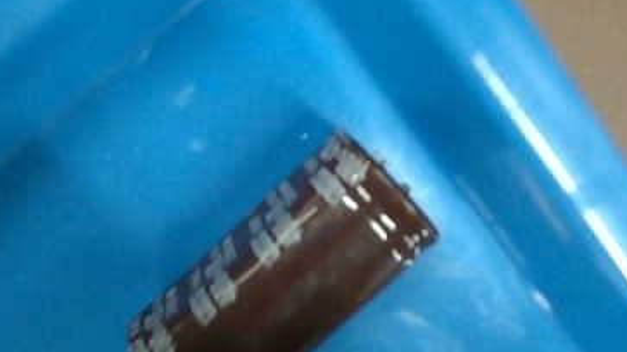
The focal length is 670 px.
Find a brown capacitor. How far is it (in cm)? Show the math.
Location: (280, 289)
Opposite edges: (227, 235), (324, 339)
Span in pixels = sqrt((324 - 227)^2 + (339 - 235)^2) = 142 px
Physical span: about 2.6 cm
Depth = focal length * physical span / span in pixels = 670 * 2.6 / 142 = 12.3 cm
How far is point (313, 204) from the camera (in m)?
0.119
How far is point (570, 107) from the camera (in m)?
0.113
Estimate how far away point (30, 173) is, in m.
0.139
